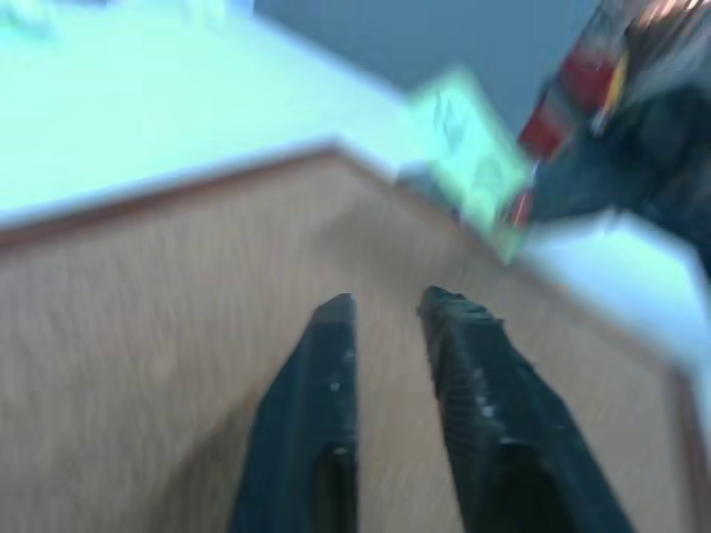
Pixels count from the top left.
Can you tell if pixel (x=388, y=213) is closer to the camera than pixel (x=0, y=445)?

no

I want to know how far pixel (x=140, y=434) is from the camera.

13.0 centimetres.

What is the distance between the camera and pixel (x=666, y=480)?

Its depth is about 20.0 centimetres.

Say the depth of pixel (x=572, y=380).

I'd estimate 23.5 centimetres.

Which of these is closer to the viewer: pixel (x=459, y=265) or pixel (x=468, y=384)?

Pixel (x=468, y=384), I think.

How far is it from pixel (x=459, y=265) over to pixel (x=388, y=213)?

Approximately 6.2 centimetres.

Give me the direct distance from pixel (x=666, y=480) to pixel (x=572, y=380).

My estimate is 5.8 centimetres.

